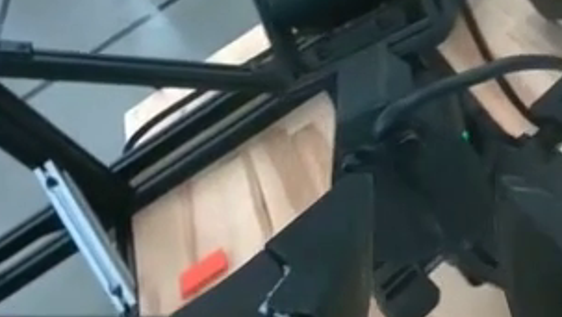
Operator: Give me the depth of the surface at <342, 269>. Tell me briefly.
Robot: Looks like 2.8 inches.
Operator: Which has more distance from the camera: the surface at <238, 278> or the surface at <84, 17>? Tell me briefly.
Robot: The surface at <84, 17> is farther.
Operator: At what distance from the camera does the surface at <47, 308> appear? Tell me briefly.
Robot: The camera is 25.6 inches from the surface at <47, 308>.
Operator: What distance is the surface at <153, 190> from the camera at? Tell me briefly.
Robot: It's roughly 25.9 inches from the lens.
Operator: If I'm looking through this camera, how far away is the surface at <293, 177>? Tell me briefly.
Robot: 22.6 inches.
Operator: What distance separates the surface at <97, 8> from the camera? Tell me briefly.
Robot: I'd estimate 132.9 inches.
